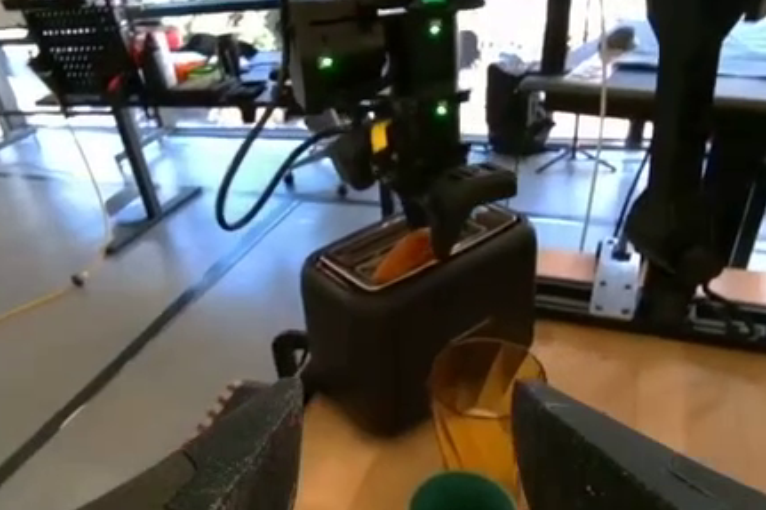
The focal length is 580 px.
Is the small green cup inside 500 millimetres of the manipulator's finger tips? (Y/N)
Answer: Y.
